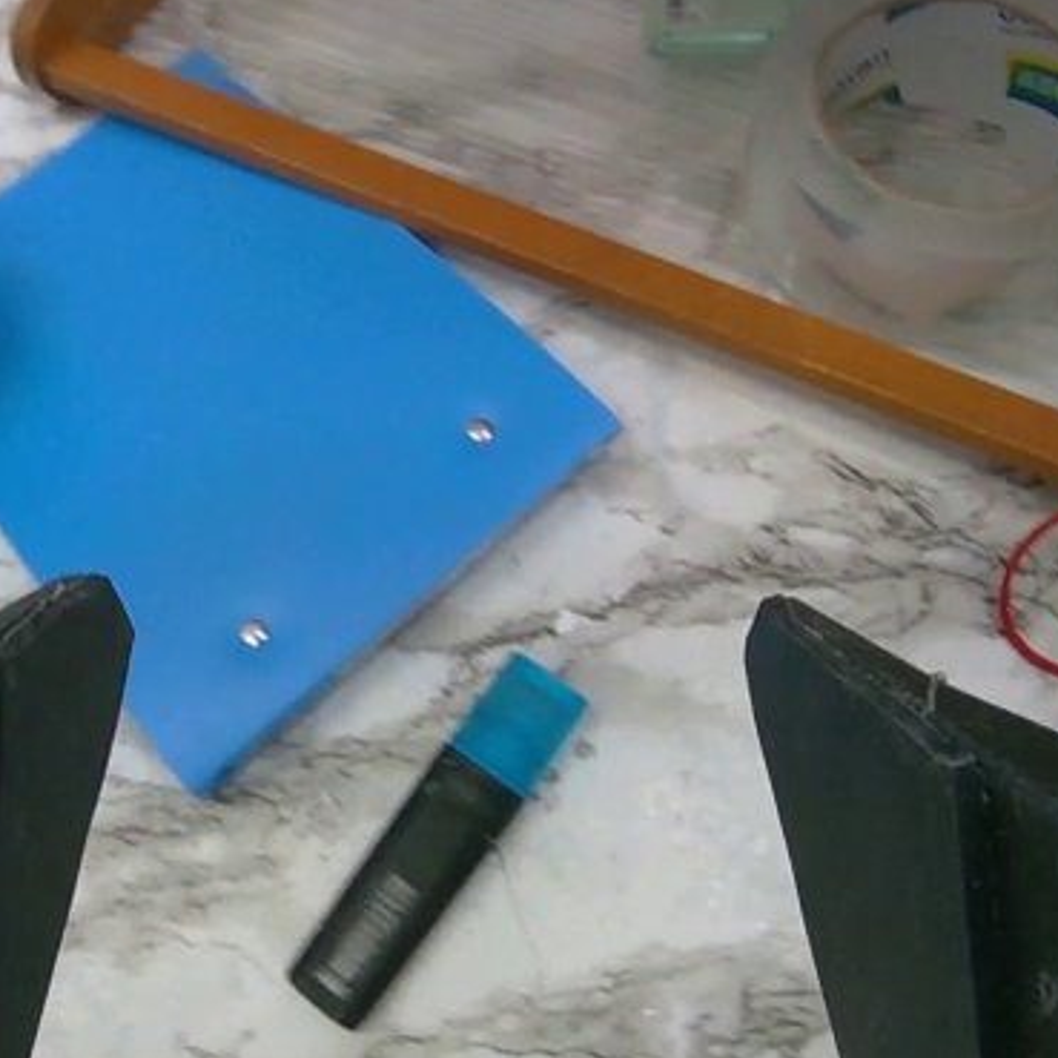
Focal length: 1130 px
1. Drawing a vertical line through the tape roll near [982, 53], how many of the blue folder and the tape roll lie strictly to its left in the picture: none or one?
One.
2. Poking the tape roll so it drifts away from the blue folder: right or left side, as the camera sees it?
Left.
